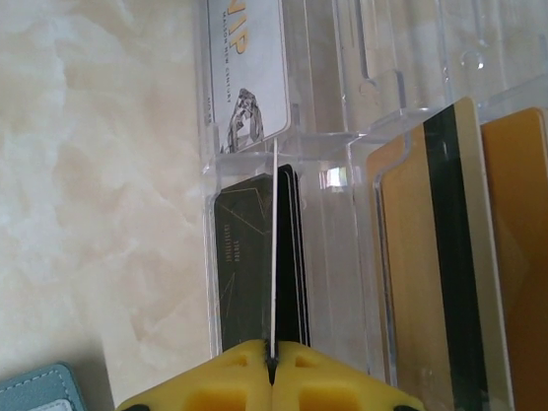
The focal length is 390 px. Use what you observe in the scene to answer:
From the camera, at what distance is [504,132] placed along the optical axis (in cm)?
9.2

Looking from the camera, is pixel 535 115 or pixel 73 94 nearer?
pixel 535 115

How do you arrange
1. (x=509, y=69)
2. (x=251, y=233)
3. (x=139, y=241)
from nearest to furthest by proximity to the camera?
(x=251, y=233) → (x=139, y=241) → (x=509, y=69)

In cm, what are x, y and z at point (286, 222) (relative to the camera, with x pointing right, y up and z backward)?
(0.4, -0.5, -11.8)

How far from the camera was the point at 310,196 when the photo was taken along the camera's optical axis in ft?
0.575

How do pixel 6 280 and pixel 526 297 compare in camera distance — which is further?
pixel 6 280

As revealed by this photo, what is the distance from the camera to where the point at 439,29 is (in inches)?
7.95

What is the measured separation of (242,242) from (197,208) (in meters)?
0.036

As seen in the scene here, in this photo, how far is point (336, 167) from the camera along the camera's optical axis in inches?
7.12

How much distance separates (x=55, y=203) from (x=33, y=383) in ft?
0.227

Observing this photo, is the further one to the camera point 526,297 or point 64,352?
point 64,352

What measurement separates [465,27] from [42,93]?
0.208 metres

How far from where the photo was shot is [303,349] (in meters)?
0.084

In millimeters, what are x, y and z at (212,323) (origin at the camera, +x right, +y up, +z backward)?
(-26, -50, -162)

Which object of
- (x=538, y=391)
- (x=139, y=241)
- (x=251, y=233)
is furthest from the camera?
(x=139, y=241)

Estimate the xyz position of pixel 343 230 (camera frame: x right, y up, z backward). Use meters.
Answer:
(0.031, -0.011, -0.176)

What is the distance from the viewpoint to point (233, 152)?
0.153 metres

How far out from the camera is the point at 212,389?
0.228ft

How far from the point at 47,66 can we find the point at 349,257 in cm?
15.4

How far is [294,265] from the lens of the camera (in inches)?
4.50

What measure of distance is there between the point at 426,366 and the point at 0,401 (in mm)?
147

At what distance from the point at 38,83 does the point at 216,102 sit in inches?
2.95

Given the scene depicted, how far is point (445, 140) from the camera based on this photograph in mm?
92
